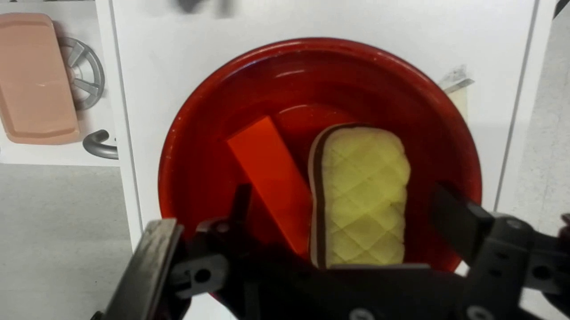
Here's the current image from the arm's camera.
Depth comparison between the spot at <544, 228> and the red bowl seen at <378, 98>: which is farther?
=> spot at <544, 228>
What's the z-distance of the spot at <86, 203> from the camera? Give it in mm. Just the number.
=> 1206
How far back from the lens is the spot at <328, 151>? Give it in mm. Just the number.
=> 161
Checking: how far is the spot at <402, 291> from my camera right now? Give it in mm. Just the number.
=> 87
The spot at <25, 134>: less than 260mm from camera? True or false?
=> false
